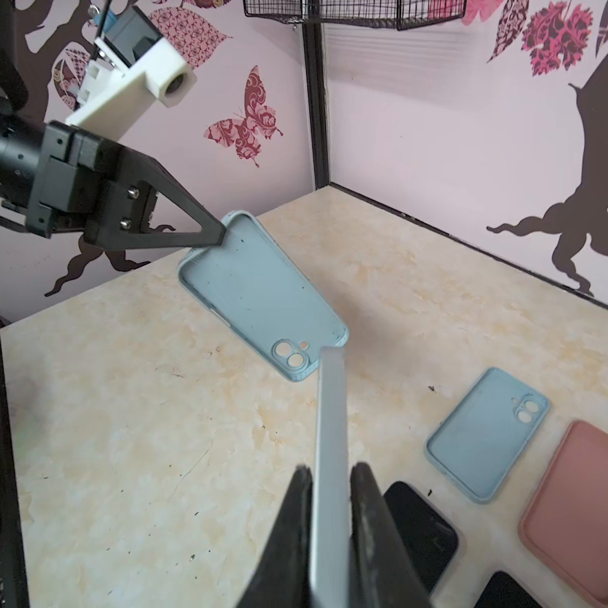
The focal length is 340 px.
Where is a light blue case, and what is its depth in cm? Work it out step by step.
Pixel: (242, 277)
Edge pixels: (233, 331), (297, 268)
Size in the image = √((297 - 233)² + (331 - 268)²) = 90 px
Physical size ≈ 7.0 cm
Depth = focal length · physical size / size in the image = 340 · 7.0 / 90 = 26.4 cm
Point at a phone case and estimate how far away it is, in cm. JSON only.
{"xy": [580, 526], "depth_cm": 30.2}
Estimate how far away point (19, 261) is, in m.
0.594
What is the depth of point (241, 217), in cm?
26.5
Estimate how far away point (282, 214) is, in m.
0.787
